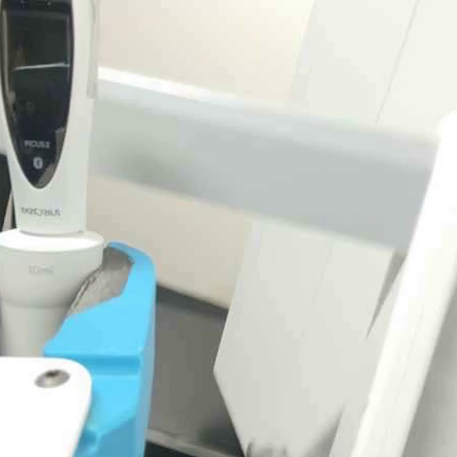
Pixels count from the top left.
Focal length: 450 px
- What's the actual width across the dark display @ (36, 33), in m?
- 0.015 metres
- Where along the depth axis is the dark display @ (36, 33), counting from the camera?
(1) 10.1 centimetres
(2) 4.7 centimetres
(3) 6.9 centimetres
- (1) 10.1 centimetres
